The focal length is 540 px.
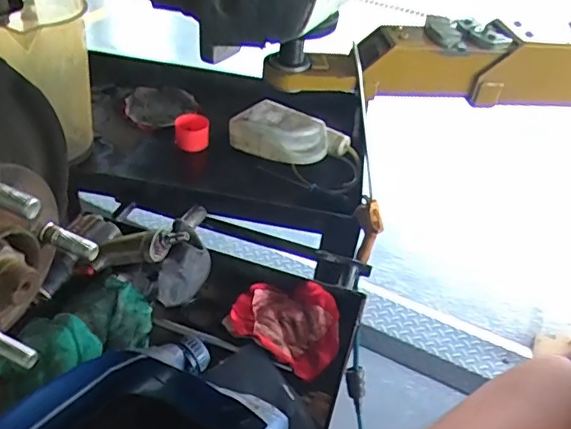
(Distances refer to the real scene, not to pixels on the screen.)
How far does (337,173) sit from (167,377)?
1.762ft

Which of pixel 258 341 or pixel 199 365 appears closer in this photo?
pixel 199 365

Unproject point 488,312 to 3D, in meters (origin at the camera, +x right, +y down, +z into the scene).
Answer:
(0.684, 0.330, 1.833)

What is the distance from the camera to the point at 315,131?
1050 millimetres

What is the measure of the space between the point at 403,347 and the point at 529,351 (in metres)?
0.40

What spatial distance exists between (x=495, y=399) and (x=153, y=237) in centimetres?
50.4

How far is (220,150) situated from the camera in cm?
111.0

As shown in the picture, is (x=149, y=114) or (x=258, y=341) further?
(x=149, y=114)

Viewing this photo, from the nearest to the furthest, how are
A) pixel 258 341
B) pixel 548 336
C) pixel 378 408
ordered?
1. pixel 258 341
2. pixel 378 408
3. pixel 548 336

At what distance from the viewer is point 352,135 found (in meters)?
1.06

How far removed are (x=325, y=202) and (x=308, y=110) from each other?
19.1cm

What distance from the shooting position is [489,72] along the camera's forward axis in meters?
0.74

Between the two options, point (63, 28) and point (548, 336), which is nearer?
point (63, 28)

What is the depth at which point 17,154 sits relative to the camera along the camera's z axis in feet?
1.17

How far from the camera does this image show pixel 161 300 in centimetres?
72.0

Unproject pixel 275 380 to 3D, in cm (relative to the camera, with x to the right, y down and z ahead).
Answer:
(-1.3, 20.5, 67.3)

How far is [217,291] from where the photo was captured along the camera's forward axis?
0.81 metres

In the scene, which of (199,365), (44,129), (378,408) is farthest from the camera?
(378,408)

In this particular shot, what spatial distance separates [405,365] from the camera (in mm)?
1650

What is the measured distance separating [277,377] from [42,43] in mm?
614

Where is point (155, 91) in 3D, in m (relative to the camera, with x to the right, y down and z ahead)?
(-0.300, -0.285, 1.252)

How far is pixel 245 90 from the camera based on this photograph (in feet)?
3.84

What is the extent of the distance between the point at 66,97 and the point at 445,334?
1.33 m
